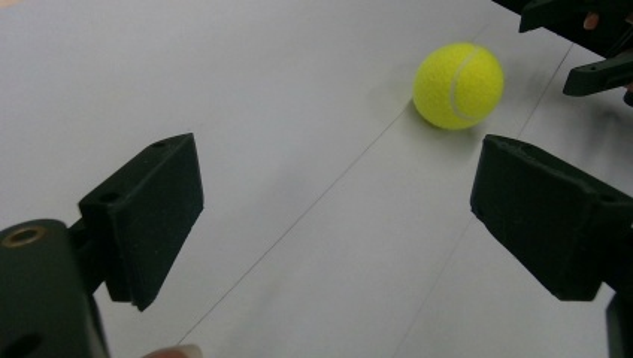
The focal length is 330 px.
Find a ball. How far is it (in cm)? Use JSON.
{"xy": [457, 85], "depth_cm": 23.2}
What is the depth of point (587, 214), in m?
0.064
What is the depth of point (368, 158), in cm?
25.0
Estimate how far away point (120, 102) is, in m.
0.233
